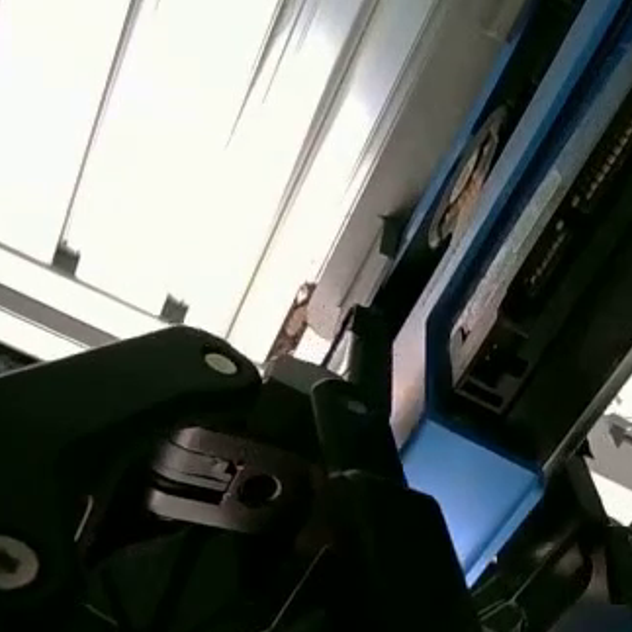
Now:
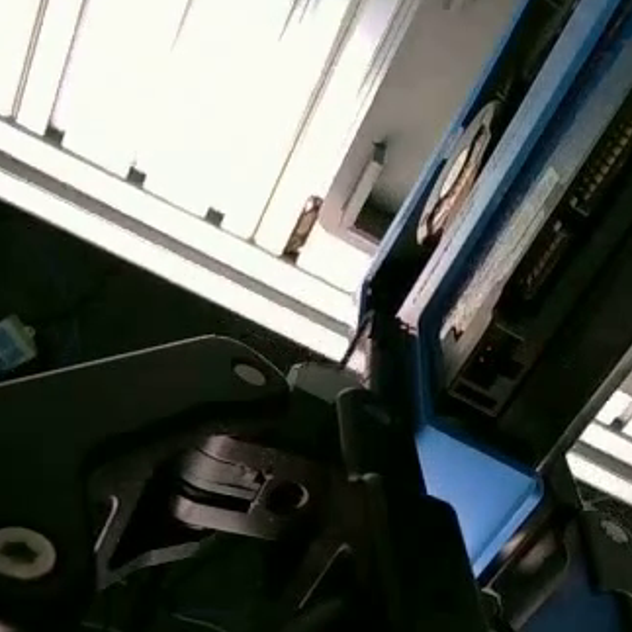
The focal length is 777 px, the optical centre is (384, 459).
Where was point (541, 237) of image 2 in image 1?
moved
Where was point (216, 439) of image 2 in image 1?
moved
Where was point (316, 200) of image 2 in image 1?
[309, 288]
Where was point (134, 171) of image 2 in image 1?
[61, 255]
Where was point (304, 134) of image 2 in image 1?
[290, 205]
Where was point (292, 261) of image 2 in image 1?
hidden
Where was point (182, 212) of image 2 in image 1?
[128, 309]
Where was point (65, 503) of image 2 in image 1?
on the gripper
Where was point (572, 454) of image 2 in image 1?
out of view
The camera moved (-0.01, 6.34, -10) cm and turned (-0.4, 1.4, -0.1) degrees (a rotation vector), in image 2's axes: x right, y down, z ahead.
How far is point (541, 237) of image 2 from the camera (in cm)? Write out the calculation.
In image 1: it moved, so can't triangulate
Estimated depth ≈ 12.1 cm
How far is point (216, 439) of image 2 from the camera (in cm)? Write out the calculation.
In image 1: it moved, so can't triangulate
Estimated depth ≈ 10.3 cm
